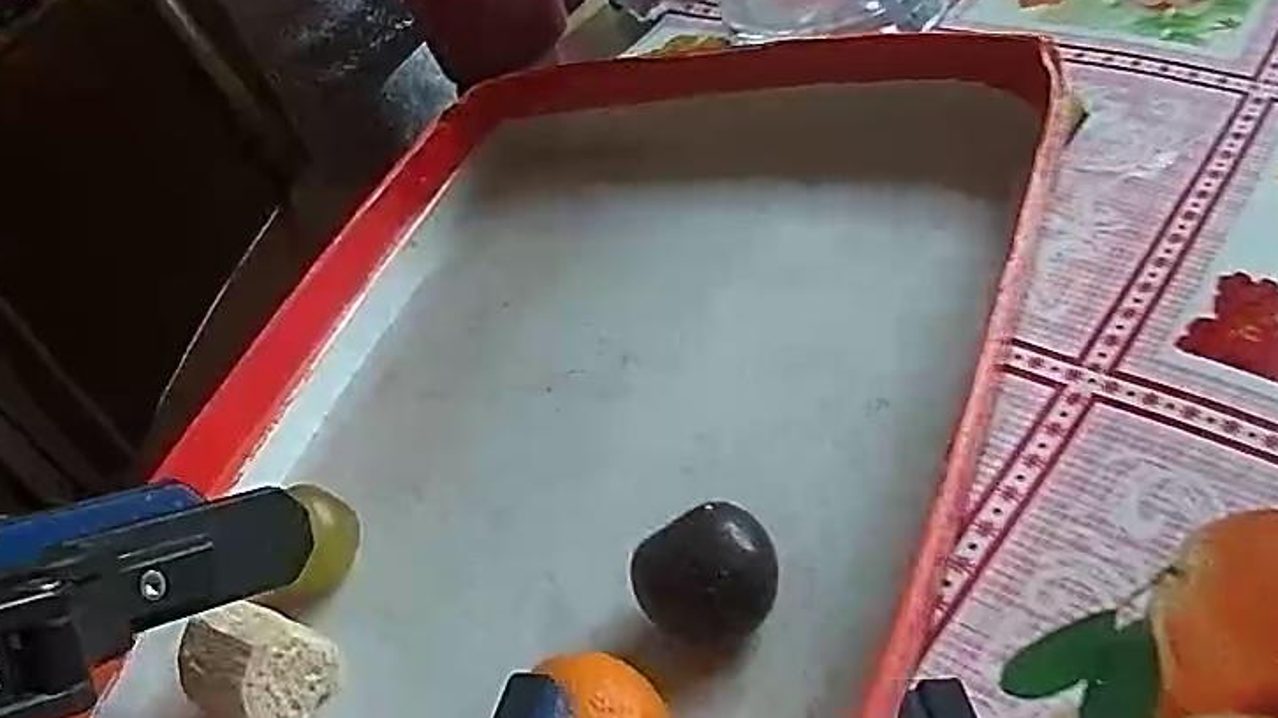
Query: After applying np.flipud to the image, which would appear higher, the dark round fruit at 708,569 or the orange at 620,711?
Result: the orange
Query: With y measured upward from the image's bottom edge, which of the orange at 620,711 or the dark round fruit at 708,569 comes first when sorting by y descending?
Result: the dark round fruit
